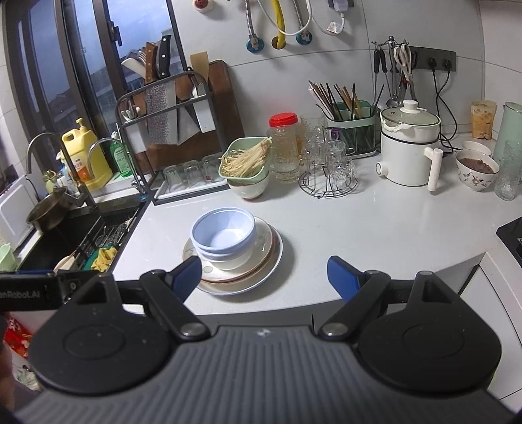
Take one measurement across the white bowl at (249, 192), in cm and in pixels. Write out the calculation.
True size ≈ 9.3 cm
Edge pixels: (231, 190), (266, 186)
Size in pixels = √((266 - 231)² + (190 - 186)²) = 35 px
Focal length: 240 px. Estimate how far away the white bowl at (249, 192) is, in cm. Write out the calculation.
Distance = focal length · true size / size in pixels = 240 · 9.3 / 35 = 63.8 cm
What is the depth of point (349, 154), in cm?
75.1
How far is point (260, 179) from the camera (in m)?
0.617
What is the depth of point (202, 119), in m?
0.635
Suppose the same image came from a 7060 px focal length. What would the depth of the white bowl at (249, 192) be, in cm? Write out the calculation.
Distance = focal length · true size / size in pixels = 7060 · 9.3 / 35 = 1875.9 cm
